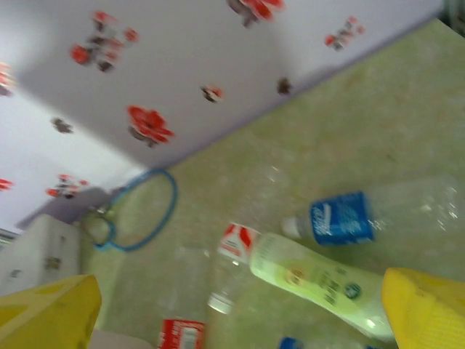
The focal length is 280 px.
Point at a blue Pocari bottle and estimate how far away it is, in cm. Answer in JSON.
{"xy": [422, 206], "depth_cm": 35.9}
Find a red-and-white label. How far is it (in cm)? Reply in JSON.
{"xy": [179, 334], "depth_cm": 38.6}
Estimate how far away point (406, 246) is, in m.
0.346
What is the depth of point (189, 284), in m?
0.488
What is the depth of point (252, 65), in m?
0.536
